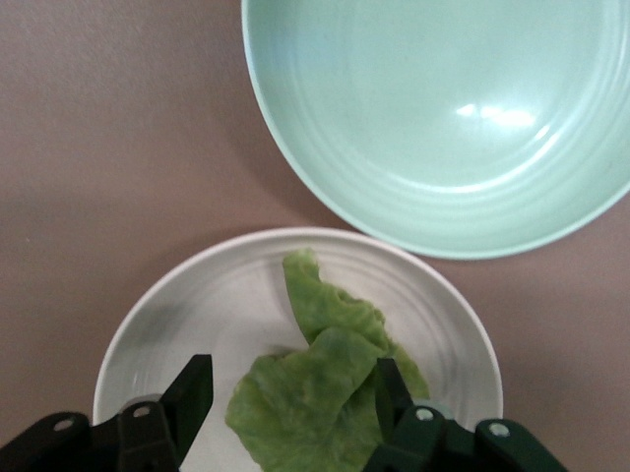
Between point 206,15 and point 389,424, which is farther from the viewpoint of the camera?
point 206,15

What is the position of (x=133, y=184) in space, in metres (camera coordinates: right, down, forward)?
(-0.088, -0.027, 0.180)

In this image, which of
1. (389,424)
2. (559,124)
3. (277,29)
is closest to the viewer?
(389,424)

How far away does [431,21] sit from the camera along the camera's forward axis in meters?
0.170

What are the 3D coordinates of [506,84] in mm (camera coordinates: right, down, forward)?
(88, -73, 176)

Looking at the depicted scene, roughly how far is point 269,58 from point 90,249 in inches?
4.89

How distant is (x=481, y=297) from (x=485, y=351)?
31 millimetres

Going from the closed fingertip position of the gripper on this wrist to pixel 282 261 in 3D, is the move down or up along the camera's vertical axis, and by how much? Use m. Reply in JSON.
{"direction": "up", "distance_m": 0.052}

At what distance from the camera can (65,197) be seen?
0.590 ft

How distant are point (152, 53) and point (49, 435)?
15.3 cm

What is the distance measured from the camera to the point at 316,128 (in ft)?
0.562

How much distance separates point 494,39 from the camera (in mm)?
172

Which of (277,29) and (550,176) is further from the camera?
(550,176)

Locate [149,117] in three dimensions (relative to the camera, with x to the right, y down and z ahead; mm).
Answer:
(-78, -57, 175)

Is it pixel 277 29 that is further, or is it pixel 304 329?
pixel 304 329

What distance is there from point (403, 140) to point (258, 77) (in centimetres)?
7.2

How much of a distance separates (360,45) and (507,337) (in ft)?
0.545

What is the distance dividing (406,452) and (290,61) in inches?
5.98

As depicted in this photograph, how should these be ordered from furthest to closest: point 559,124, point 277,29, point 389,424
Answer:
1. point 559,124
2. point 277,29
3. point 389,424

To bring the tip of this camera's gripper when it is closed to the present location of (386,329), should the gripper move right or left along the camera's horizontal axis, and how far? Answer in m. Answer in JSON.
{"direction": "right", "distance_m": 0.045}

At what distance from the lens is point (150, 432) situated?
10.1 centimetres

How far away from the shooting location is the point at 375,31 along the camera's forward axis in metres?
0.169

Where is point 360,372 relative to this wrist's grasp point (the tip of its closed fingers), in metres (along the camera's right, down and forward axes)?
(0.030, 0.000, 0.015)

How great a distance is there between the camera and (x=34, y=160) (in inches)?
6.93

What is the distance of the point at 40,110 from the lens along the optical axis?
172 mm

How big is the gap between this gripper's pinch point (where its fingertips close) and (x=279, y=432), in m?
0.039

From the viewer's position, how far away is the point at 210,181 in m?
0.182
